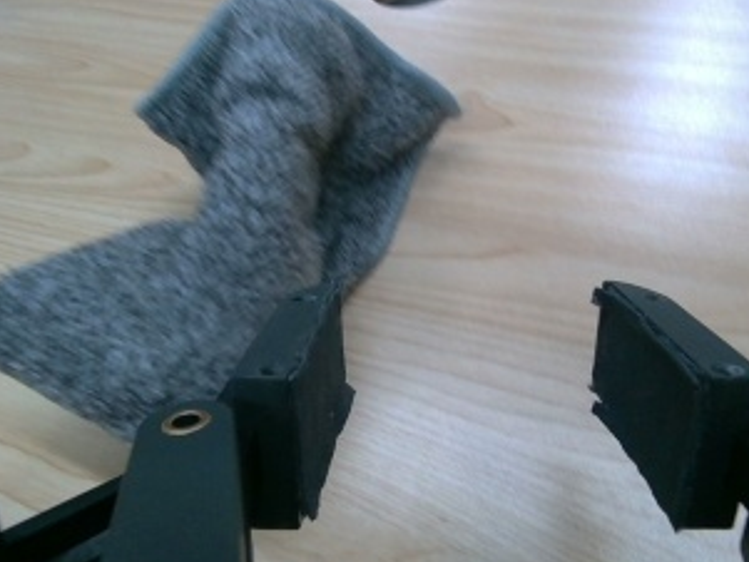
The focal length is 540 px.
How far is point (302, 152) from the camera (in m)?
0.149
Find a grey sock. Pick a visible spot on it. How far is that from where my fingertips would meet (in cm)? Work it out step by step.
Where the fingertips would meet: at (469, 322), depth: about 11.2 cm
Grey sock: at (212, 264), depth: about 14.5 cm
Ahead = object depth - fingertip depth = 14.5 - 11.2 = 3.3 cm
Right of the fingertips: about -6.6 cm
Down from the fingertips: about -1.3 cm
Total distance = sqrt(ahead^2 + right^2 + down^2) = sqrt(3.3^2 + (-6.6)^2 + (-1.3)^2) = 7.5 cm
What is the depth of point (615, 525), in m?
0.132
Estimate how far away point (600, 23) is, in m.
0.248
